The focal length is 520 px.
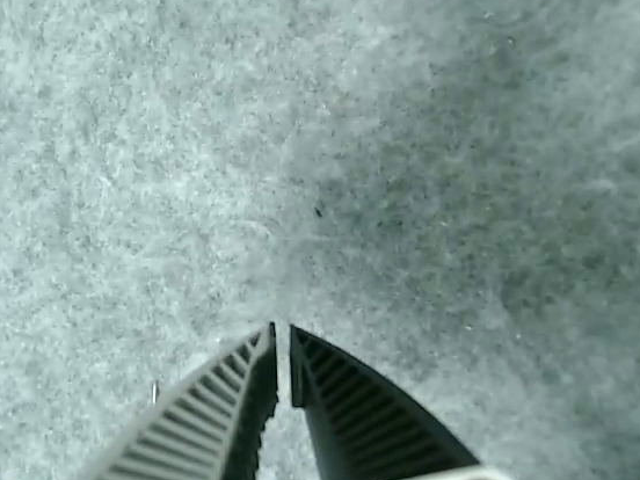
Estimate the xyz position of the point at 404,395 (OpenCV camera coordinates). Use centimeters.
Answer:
(1.5, 2.9, 9.5)

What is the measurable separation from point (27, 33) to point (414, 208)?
13.9 centimetres

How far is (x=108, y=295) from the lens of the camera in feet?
0.572

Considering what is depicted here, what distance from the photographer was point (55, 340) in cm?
18.3

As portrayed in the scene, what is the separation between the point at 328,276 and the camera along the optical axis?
0.148 meters

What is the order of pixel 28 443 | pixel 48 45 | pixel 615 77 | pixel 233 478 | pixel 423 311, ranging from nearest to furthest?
pixel 233 478, pixel 615 77, pixel 423 311, pixel 48 45, pixel 28 443

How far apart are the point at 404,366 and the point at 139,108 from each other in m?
0.110

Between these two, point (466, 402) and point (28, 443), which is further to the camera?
point (28, 443)

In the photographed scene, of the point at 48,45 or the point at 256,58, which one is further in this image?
the point at 48,45

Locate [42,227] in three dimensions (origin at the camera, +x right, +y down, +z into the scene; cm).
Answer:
(-9.4, -0.4, 18.1)

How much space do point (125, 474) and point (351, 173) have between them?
9.2 centimetres

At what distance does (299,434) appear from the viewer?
6.12 inches

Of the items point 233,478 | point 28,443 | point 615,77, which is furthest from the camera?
point 28,443

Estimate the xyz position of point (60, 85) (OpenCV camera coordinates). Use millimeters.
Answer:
(-83, -50, 172)

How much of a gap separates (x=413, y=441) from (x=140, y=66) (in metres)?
0.133

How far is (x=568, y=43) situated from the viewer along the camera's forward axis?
123 mm

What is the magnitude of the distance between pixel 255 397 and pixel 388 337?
0.051 metres

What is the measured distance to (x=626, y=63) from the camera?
0.119m

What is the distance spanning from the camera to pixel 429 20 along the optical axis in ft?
0.432

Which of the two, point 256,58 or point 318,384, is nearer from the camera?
point 318,384

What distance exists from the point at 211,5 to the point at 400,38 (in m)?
0.056

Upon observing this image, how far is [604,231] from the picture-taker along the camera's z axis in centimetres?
12.4

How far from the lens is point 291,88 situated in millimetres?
145
